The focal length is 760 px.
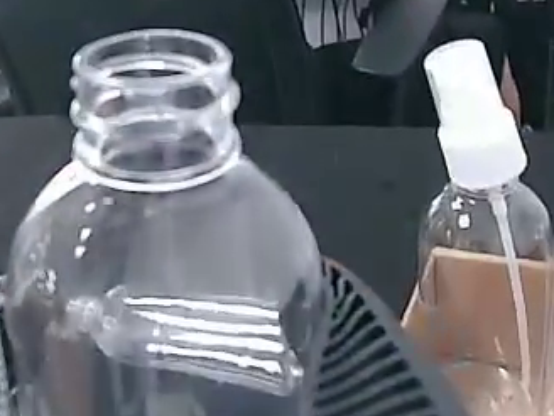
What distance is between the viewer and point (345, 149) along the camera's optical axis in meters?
0.455

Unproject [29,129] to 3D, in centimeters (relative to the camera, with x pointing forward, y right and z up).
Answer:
(52.4, -17.4, 5.5)

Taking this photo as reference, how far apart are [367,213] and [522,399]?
0.446ft

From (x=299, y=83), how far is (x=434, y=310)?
19.83 inches

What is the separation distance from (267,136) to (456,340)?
22.4cm

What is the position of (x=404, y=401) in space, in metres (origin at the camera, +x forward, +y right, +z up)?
(0.097, 0.015, -0.023)

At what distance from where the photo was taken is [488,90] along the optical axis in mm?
229

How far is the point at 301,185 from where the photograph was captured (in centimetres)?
43.2

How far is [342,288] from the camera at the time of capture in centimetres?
11.5

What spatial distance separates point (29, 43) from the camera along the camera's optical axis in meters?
0.758

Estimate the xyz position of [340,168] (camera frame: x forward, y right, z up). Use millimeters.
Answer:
(438, 36, 23)

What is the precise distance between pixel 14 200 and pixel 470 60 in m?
0.307

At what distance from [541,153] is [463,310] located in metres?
0.179

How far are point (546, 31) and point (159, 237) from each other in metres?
1.908

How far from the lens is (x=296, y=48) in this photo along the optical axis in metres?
0.739

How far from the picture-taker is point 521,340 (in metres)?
0.285

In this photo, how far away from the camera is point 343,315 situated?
0.111 metres

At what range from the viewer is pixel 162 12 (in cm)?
71.5
